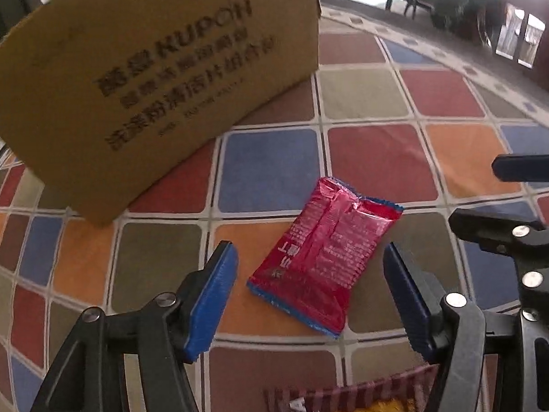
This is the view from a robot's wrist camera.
the brown cardboard box seen at (x=157, y=50) ↔ the red snack packet seen at (x=307, y=276) distance: 143 millimetres
the red snack packet seen at (x=307, y=276) width estimate: 45 millimetres
range to the red snack packet seen at (x=307, y=276): 130 millimetres
